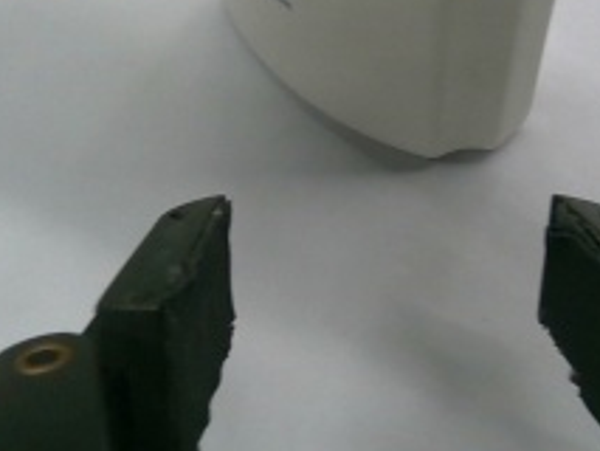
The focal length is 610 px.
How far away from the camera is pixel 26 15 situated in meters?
0.194

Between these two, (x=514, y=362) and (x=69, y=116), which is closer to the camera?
(x=514, y=362)

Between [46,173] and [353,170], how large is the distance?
0.083 metres

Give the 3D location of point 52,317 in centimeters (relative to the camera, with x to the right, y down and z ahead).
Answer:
(-5.9, 2.2, 15.1)

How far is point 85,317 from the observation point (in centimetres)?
15.0

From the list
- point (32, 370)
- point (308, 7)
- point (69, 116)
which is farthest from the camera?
point (69, 116)

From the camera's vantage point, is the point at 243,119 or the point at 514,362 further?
the point at 243,119

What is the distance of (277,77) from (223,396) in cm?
8.7

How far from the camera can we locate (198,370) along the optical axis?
3.13 inches

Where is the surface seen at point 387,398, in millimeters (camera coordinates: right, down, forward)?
(19, 38, 134)

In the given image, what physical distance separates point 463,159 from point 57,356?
4.52 inches

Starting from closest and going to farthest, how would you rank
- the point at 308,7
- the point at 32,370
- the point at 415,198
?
the point at 32,370 → the point at 308,7 → the point at 415,198

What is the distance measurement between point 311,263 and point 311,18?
5.7cm

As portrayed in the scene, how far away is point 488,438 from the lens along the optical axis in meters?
0.128

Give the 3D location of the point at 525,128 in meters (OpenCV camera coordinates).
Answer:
(0.059, -0.026, 0.157)

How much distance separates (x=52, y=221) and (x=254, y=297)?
58 millimetres

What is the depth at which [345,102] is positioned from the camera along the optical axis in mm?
150

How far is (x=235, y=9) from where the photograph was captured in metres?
0.168

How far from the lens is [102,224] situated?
160 mm

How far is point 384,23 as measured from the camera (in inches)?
4.62

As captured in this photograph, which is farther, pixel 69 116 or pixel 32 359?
pixel 69 116

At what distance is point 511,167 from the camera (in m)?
0.153

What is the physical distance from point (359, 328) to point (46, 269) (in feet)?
0.259
